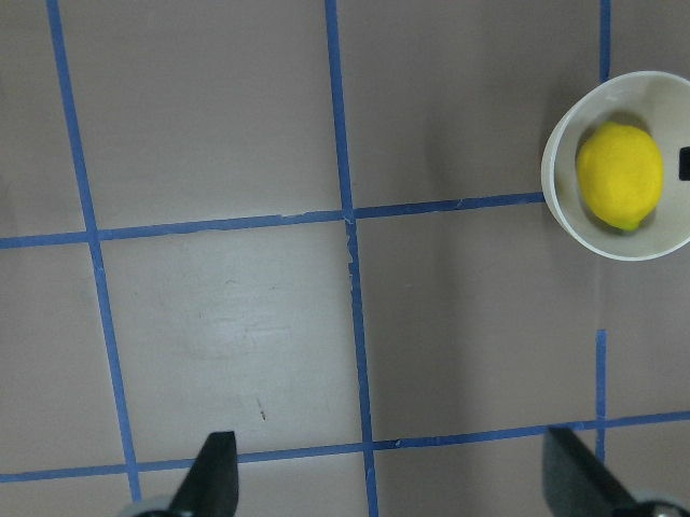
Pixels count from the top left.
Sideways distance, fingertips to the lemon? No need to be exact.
21 centimetres right
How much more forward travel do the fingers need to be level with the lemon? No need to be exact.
~27 centimetres
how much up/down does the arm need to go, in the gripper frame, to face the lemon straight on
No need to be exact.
11 centimetres up
